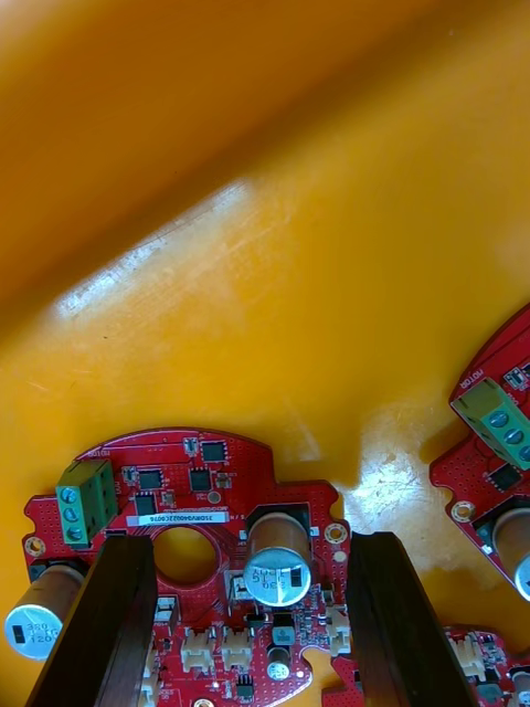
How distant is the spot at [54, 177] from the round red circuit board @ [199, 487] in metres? From the round red circuit board @ [199, 487] to the spot at [54, 177] it is 0.083 m.
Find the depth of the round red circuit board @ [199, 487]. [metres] From the lens, the round red circuit board @ [199, 487] is about 0.115 m away.
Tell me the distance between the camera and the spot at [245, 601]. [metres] As far as I can tell, the spot at [245, 601] is 0.120 m from the camera.
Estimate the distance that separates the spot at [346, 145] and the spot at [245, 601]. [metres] Taking depth into account, the spot at [346, 145] and the spot at [245, 601] are 0.120 m apart.
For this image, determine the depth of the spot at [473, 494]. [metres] From the viewpoint of this photo, the spot at [473, 494] is 0.110 m away.
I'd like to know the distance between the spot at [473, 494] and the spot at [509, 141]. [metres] The actual distance between the spot at [473, 494] and the spot at [509, 141] is close to 0.083 m.
